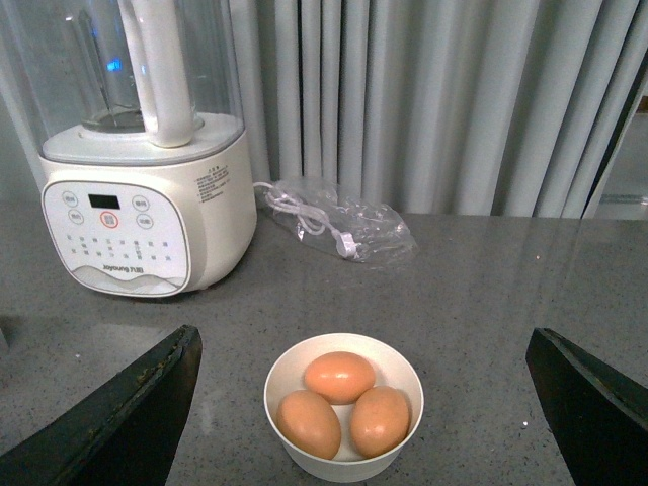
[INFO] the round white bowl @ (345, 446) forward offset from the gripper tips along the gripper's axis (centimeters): 11.1
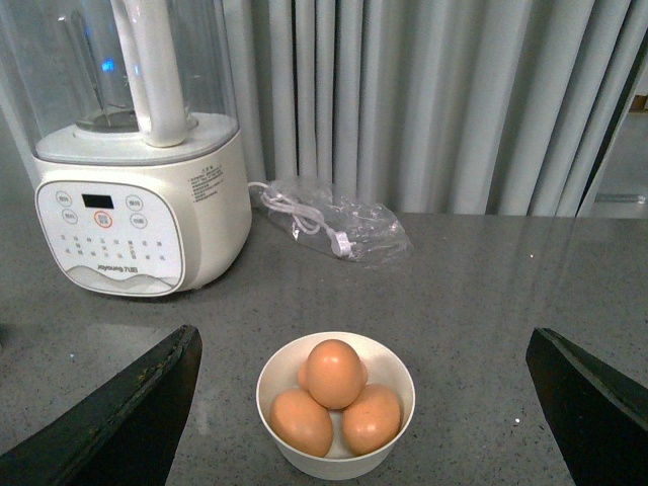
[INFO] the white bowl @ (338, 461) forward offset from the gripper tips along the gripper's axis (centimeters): 7.7
